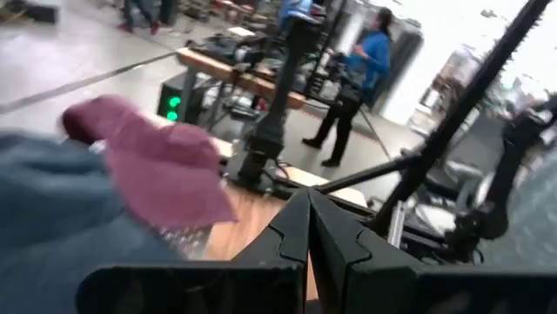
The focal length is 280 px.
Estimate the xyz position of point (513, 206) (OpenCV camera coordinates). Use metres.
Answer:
(1.870, 0.374, 2.230)

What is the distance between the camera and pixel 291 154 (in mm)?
2812

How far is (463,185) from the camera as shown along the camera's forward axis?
2.123 m

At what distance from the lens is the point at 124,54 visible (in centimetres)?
329.8

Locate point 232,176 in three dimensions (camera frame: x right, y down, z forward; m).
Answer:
(-0.116, 0.041, 0.686)

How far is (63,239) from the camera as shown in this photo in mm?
210

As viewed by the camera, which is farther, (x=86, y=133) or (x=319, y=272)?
(x=86, y=133)

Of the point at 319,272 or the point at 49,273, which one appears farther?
the point at 49,273

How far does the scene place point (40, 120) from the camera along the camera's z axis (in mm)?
1836

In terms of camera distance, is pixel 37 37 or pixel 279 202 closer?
pixel 279 202

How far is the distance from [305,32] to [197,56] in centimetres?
110.7

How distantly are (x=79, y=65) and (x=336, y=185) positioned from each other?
9.849 ft

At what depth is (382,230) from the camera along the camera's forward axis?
0.738 m

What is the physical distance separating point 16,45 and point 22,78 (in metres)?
0.698

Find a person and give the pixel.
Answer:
(370, 57)

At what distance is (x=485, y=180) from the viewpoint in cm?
207.8

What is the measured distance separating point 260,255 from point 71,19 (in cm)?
484.5

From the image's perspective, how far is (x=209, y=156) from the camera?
35.1cm
